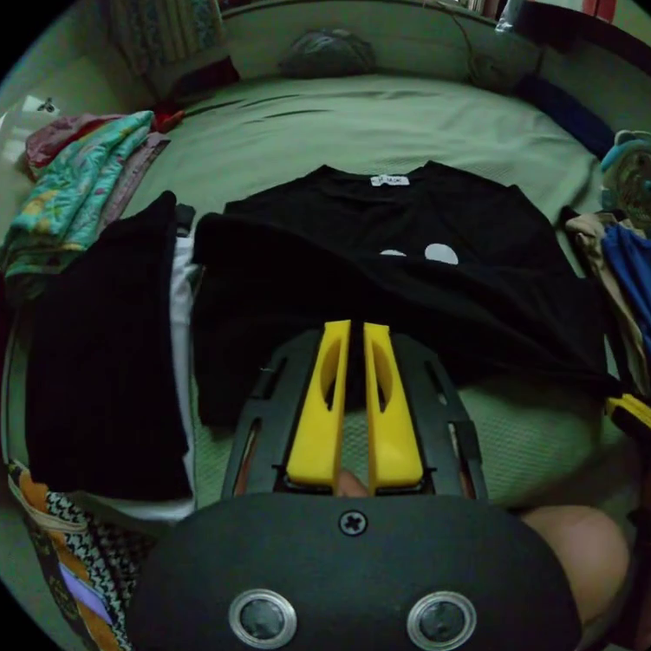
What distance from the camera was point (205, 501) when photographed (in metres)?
0.225

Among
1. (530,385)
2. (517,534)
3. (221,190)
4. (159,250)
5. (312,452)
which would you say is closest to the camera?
(517,534)

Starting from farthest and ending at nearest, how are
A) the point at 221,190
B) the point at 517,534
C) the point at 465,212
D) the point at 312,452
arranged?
the point at 221,190, the point at 465,212, the point at 312,452, the point at 517,534

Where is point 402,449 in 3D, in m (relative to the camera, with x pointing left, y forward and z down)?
(-0.023, 0.065, 0.038)

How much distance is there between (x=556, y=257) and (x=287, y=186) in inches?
17.98

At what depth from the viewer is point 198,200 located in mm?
402

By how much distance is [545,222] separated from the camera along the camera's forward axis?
0.284 meters

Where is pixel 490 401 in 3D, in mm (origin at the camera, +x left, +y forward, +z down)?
(-183, 222, 85)

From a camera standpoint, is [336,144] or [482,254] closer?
[482,254]

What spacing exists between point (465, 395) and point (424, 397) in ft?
0.642

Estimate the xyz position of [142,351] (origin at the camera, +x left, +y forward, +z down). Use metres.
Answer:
(0.207, 0.231, 0.025)

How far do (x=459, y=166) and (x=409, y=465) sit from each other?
0.528 m

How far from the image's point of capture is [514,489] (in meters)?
0.182

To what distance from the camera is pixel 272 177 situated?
394mm

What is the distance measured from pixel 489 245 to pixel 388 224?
149 millimetres

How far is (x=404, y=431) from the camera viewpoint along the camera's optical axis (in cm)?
7.0

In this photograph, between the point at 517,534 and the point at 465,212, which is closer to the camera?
the point at 517,534

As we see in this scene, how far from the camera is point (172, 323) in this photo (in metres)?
0.263

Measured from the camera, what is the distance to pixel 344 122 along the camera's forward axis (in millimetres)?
481

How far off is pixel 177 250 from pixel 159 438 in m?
0.232

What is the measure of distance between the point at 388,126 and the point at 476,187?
0.284 metres

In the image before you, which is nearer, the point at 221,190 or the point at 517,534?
the point at 517,534

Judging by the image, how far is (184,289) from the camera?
277 millimetres
